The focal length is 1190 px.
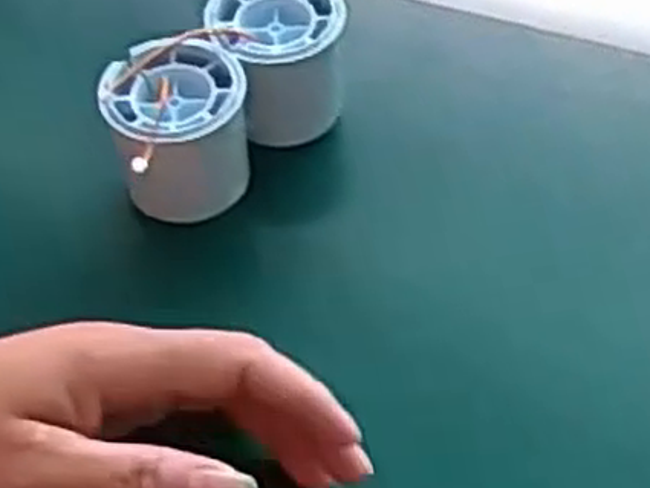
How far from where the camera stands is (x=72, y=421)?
343mm

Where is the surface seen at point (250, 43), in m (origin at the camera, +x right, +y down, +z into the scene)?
(-0.029, -0.078, 0.464)

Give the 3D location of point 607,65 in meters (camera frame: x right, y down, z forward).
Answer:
(0.126, -0.080, 0.533)

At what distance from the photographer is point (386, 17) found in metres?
0.568

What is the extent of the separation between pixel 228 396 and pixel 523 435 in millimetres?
296

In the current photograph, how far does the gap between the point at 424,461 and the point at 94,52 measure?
0.297 m

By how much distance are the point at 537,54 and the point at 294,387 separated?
0.248 metres

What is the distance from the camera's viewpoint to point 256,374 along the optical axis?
1.178 feet

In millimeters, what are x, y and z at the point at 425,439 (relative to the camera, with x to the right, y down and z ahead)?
(55, 107, 648)

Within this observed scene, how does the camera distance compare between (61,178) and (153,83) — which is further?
(61,178)

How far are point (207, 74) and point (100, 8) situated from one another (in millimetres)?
225

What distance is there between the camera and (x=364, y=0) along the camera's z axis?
0.566 meters

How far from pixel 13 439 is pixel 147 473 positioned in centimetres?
3.9

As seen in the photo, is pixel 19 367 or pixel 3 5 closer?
pixel 19 367

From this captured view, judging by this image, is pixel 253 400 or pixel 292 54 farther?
pixel 292 54

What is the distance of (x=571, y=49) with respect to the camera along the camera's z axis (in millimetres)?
539

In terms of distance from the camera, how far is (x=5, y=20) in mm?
694

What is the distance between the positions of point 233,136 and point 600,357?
0.249 m

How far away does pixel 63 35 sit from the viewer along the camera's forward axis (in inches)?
26.99

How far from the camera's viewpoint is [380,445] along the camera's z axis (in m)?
0.662

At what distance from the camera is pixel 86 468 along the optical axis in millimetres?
336

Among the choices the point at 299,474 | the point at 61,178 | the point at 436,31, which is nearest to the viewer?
the point at 299,474

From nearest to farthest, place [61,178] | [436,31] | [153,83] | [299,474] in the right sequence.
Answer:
[299,474], [153,83], [436,31], [61,178]
